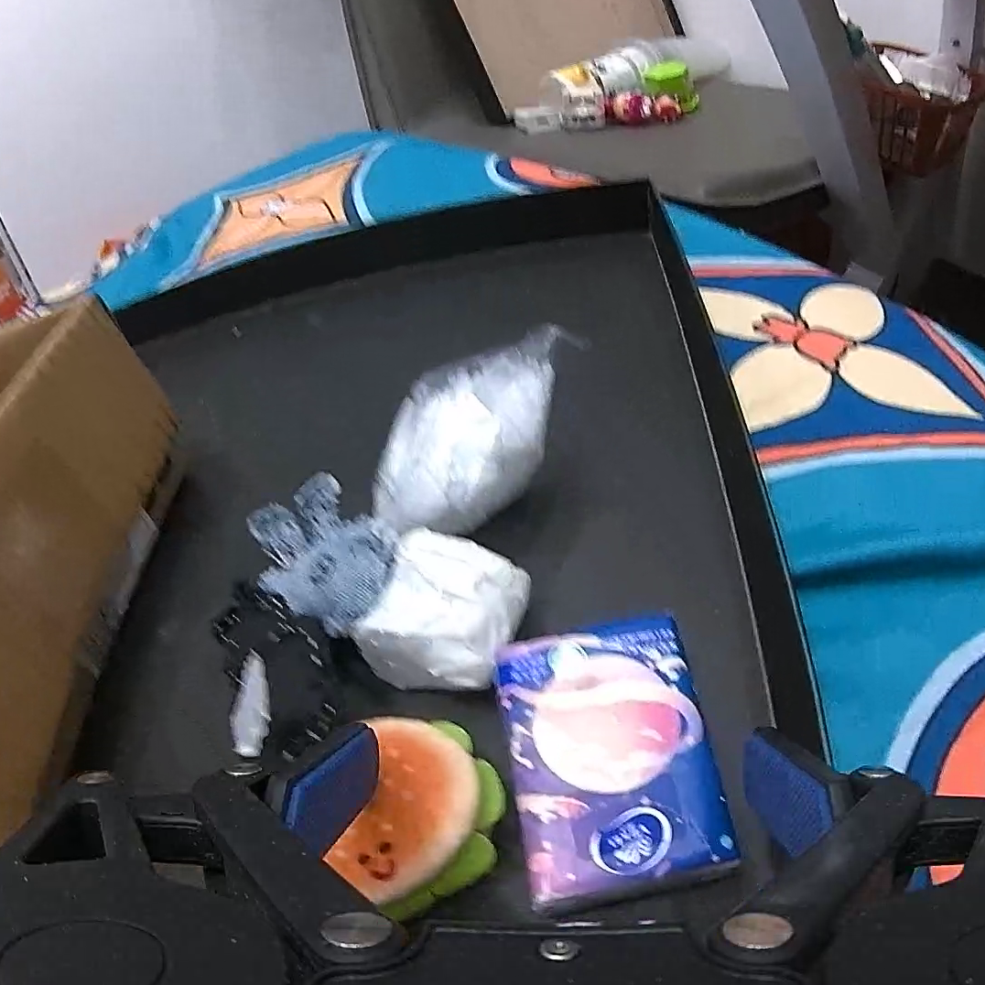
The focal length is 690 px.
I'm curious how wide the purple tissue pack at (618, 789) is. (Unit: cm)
Around 4.8 centimeters, I'd say.
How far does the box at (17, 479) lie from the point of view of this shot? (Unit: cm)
Approximately 16.2 centimeters.
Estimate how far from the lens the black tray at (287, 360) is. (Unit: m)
The black tray at (287, 360) sits about 0.312 meters away.
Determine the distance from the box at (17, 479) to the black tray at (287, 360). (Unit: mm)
Somewhere around 171 millimeters.
